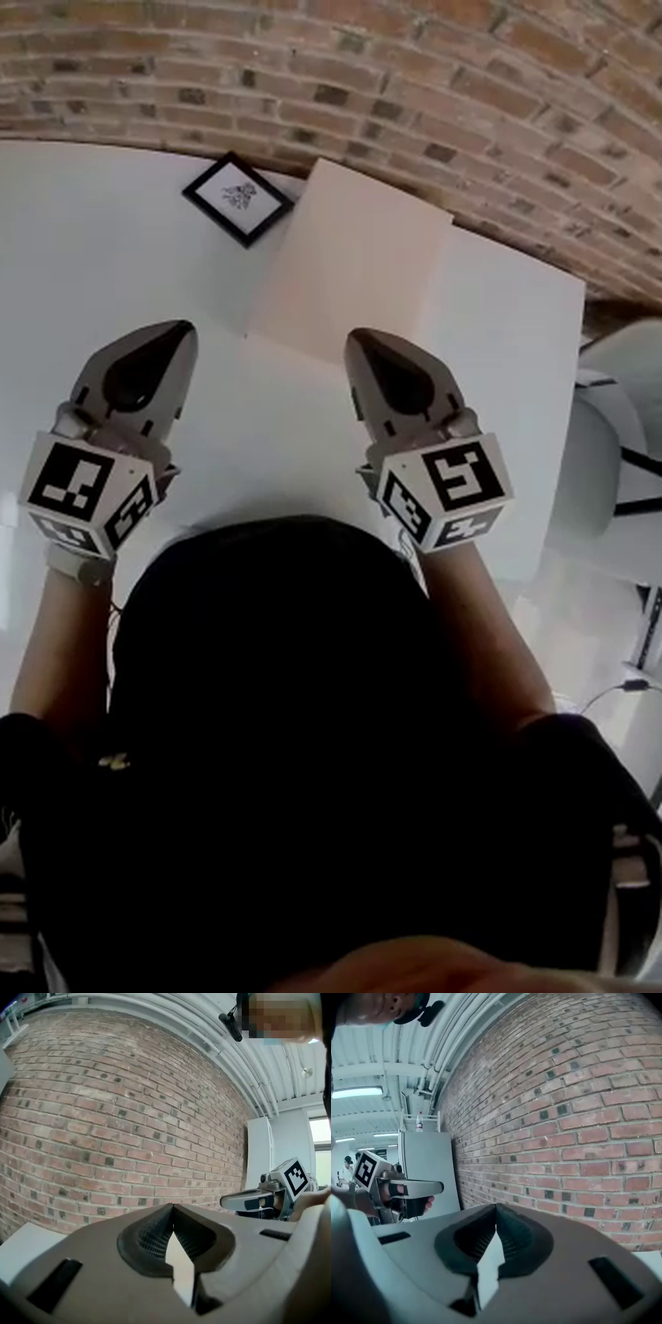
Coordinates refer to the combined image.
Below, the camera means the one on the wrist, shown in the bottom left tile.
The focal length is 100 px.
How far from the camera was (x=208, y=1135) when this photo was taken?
2.298ft

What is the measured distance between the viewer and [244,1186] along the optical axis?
1061mm

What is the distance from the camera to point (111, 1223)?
0.209 ft

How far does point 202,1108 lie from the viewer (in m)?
0.680

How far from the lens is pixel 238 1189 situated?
3.156 ft

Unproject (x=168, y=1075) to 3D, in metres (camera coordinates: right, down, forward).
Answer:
(0.009, -0.563, 0.541)

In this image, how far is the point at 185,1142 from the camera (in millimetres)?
600

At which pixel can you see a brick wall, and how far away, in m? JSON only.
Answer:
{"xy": [112, 1123], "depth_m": 0.411}

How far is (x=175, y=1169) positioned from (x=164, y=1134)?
207 millimetres

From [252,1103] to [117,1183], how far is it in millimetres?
2592

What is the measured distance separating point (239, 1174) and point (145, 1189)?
3.585ft

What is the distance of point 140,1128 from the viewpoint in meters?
0.473

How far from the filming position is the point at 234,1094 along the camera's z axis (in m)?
1.027

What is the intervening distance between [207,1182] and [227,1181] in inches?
12.99

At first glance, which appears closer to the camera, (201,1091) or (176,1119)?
(176,1119)

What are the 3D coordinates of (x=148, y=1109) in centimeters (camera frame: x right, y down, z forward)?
(-9.4, -26.2, 48.9)

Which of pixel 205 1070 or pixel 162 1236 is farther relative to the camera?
pixel 205 1070

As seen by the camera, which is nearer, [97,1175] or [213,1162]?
[97,1175]
